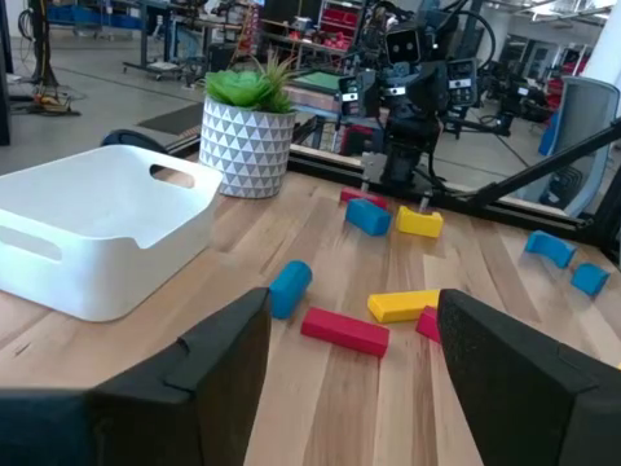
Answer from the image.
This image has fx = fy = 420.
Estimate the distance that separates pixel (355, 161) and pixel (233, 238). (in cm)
42.4
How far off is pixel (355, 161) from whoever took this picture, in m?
0.853
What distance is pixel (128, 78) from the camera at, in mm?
5225
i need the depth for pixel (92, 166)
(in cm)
43.7
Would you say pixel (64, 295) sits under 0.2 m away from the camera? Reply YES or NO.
NO
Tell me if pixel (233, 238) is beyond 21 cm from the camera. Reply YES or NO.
YES
